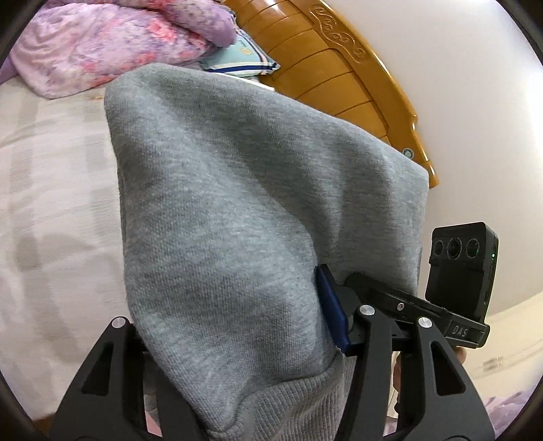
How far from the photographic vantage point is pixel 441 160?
69.6cm

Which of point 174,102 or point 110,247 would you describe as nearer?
point 174,102

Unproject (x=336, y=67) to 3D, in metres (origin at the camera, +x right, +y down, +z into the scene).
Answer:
(0.281, -0.700, 0.742)

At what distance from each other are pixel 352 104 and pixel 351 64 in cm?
21.2

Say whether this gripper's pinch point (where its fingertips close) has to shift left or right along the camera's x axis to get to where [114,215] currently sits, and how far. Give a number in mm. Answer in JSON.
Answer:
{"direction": "left", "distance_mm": 339}

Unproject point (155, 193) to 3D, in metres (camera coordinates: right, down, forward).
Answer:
(-0.049, -0.010, 0.073)

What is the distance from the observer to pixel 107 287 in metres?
0.282

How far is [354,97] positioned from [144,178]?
0.944 meters

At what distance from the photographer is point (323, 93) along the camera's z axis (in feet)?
2.646

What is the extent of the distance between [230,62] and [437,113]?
3.204 feet

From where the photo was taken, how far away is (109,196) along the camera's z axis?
1.112 ft

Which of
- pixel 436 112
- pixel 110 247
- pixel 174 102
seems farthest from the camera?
pixel 436 112

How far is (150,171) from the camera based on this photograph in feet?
0.241

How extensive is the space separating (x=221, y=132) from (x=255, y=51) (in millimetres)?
1090

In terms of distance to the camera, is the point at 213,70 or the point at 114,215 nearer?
the point at 114,215

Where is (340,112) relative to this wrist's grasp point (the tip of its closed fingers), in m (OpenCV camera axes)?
(0.288, -0.505, 0.673)

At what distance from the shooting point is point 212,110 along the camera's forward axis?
0.093 meters

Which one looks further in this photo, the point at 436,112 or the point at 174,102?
the point at 436,112

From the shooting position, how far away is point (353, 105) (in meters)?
0.766

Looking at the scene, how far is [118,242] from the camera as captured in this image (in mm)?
330

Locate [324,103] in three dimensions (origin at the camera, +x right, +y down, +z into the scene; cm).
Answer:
(22.1, -52.0, 82.1)

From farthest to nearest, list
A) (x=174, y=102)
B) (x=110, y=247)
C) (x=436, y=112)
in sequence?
(x=436, y=112) > (x=110, y=247) > (x=174, y=102)

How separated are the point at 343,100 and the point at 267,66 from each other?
427 millimetres

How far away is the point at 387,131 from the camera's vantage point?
0.737m

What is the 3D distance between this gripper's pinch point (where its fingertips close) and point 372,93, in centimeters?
91.9

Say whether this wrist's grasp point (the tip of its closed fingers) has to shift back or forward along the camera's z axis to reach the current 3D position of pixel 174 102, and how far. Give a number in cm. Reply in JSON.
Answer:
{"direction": "back", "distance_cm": 4.2}

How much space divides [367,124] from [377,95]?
14.6cm
